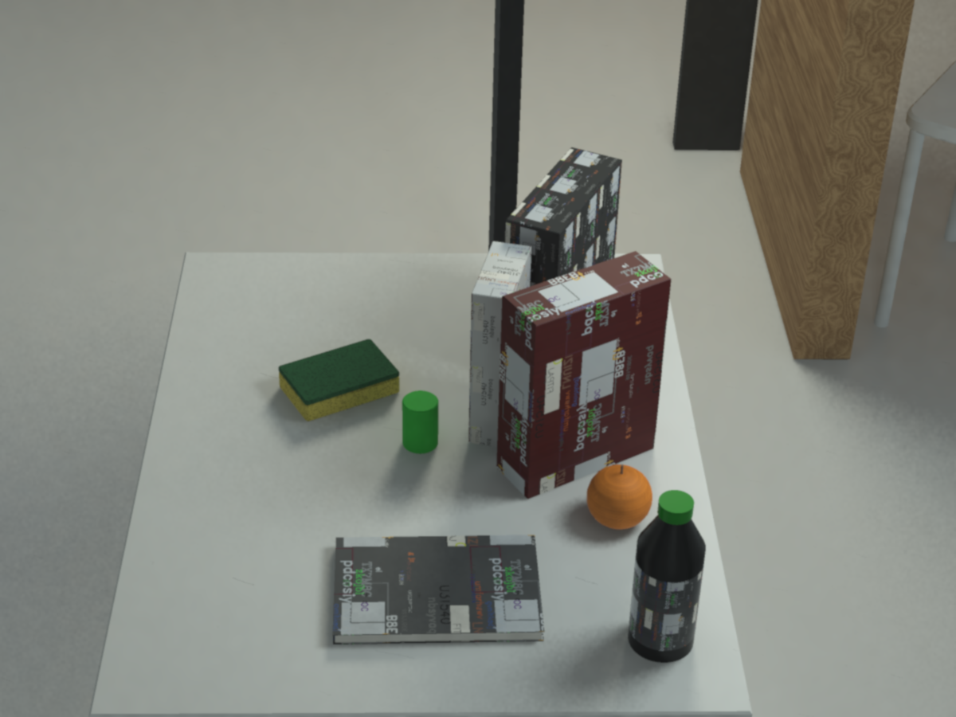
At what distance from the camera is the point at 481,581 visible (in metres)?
1.601

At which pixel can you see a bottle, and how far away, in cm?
(667, 581), 148.2 cm

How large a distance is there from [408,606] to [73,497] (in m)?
1.506

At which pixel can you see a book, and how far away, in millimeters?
(436, 589), 1591 millimeters

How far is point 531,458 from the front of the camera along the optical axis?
168.4cm

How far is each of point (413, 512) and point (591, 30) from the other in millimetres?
2942

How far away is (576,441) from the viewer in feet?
5.603

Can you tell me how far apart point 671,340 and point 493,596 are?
1.539ft

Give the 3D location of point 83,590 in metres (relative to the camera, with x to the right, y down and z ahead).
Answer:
(-0.627, 0.369, 2.763)

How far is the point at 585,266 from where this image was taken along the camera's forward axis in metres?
1.838

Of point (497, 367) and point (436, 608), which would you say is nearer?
point (436, 608)

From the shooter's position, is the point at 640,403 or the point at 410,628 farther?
the point at 640,403

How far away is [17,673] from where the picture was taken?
2617 millimetres

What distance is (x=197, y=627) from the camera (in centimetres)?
156.4

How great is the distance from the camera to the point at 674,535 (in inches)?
57.80

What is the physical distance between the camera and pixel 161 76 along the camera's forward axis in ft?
13.764

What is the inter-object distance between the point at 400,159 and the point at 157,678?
8.162 feet

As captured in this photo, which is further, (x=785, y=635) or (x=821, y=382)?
(x=821, y=382)

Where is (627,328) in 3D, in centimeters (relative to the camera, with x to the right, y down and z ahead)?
(14.3, -2.9, 166.1)
